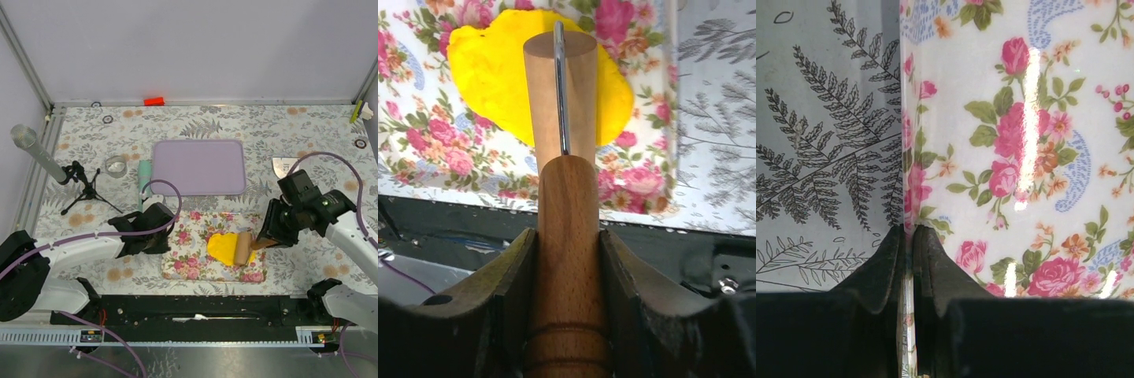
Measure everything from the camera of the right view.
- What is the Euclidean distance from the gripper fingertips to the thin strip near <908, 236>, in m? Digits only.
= 0.023
